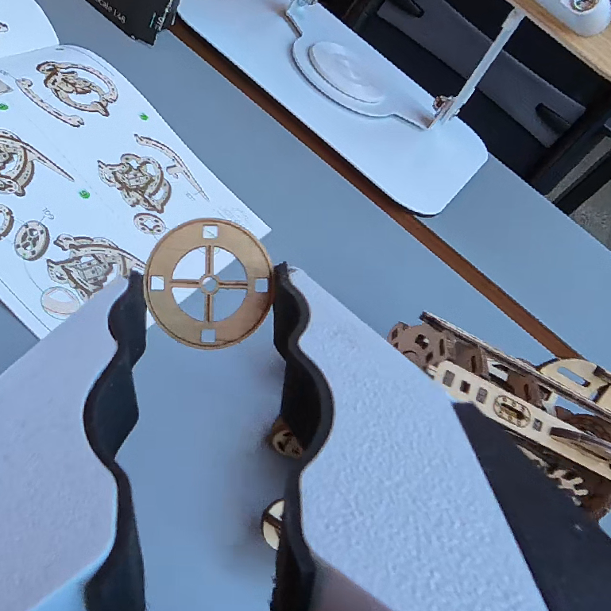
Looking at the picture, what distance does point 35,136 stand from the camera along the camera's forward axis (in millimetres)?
264

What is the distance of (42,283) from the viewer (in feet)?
0.753

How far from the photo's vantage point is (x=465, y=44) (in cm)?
120.6

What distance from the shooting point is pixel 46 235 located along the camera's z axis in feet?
0.793

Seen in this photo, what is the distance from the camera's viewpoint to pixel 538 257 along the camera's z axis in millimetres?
459
